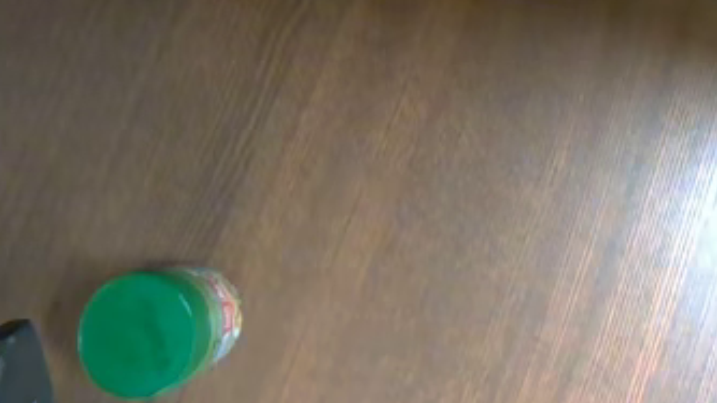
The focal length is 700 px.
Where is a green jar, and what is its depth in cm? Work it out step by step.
Location: (164, 315)
Opposite edges: (133, 274), (186, 380)
Apparent span = sqrt((186 - 133)^2 + (380 - 274)^2) = 119 px
Actual span: about 6.3 cm
Depth = focal length * actual span / apparent span = 700 * 6.3 / 119 = 37.1 cm
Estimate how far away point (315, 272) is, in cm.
45.4
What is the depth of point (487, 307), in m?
0.444
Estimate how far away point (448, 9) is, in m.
0.475
